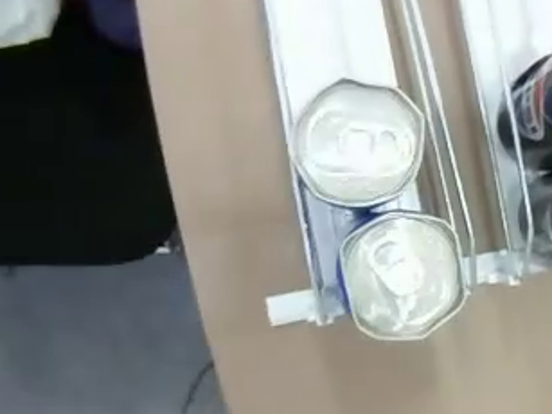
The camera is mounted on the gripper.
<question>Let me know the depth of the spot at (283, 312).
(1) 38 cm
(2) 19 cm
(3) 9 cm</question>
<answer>1</answer>
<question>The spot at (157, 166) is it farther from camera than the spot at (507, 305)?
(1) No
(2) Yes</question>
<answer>2</answer>
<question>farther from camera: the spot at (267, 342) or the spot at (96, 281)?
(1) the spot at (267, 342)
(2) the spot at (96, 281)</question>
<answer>2</answer>
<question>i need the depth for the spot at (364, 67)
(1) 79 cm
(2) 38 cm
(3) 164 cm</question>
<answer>2</answer>
